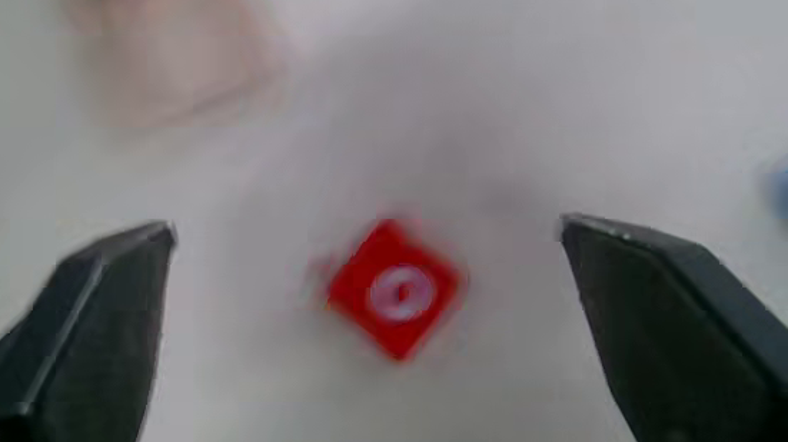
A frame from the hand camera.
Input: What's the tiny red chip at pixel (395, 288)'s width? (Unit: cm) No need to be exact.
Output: 3 cm
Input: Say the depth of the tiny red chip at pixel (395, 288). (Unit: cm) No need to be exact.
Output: Looks like 15 cm.
